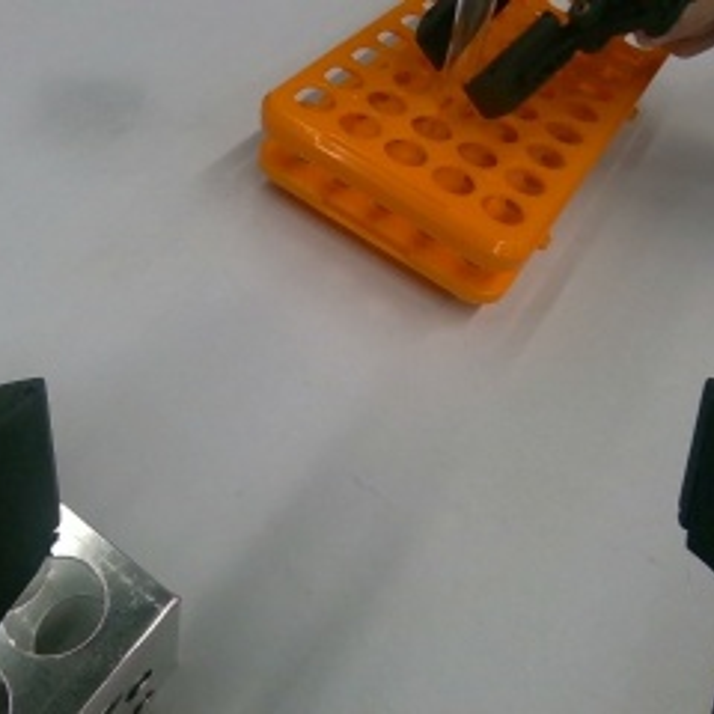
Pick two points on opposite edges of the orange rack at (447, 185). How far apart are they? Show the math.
Physical size ~ 12.2 cm
Edges: (346, 39), (576, 187)
Apparent size = sqrt((576 - 346)**2 + (187 - 39)**2) = 274 px
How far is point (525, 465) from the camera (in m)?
0.244
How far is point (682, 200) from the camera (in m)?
0.351
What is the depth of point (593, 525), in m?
0.235
